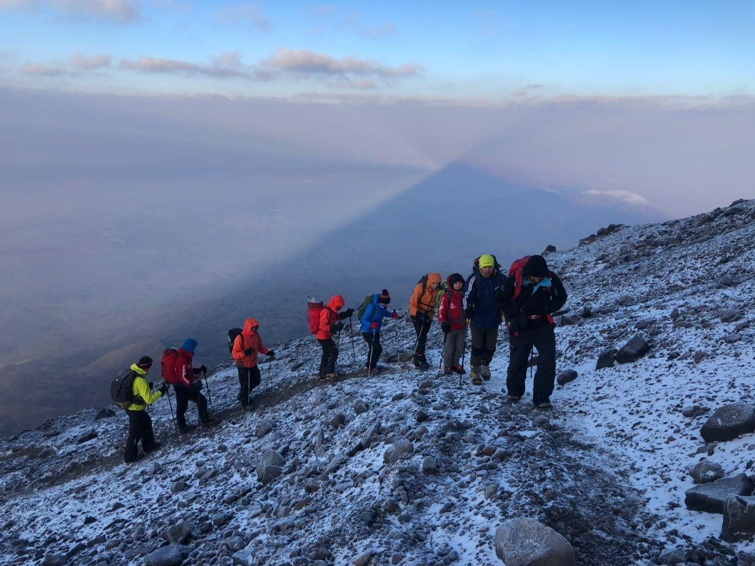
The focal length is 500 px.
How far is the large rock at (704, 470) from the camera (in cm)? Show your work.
Edges: (690, 472), (723, 472)
Actual span ≈ 38.3 cm
Span in pixels = 723 − 690 = 33 px
Depth = focal length × actual span ÷ span in pixels = 500 × 38.3 ÷ 33 = 580.3 cm
